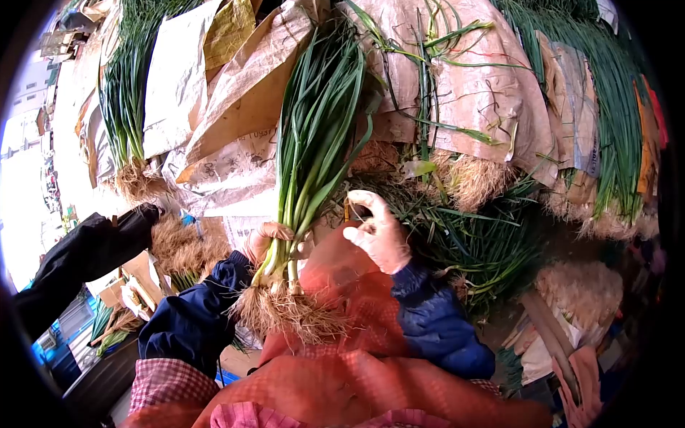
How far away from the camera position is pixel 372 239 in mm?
322

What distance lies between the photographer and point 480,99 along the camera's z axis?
1.187ft

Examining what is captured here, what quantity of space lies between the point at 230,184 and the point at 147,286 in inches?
116.13

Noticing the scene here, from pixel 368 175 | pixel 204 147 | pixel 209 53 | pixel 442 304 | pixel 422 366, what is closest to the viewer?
pixel 422 366

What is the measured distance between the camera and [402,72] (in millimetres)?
462

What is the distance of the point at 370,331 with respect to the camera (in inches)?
14.20

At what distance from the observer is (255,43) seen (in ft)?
1.164

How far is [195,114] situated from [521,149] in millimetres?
795

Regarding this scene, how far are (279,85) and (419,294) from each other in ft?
1.498

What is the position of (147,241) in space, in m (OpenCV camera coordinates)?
(-1.377, 0.224, 1.108)

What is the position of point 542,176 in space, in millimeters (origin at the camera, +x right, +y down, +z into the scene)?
(548, -91, 410)

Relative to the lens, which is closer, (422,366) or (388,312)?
(422,366)

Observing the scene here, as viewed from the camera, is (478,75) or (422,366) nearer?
(422,366)

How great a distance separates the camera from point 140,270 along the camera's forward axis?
1895 millimetres

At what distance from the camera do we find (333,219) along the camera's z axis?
1.121 meters

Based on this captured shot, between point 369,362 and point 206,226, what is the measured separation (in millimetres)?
1451

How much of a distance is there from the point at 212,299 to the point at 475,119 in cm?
59.3

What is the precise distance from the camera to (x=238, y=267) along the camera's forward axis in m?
0.299

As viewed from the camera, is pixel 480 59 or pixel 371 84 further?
pixel 371 84

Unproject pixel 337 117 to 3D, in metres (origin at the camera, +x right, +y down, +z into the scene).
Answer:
(-0.009, -0.172, 0.368)

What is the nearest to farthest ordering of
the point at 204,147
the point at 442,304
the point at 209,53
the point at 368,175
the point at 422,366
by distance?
the point at 422,366 → the point at 442,304 → the point at 204,147 → the point at 209,53 → the point at 368,175

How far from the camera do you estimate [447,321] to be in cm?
27.1

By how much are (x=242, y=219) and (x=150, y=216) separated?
0.794 metres
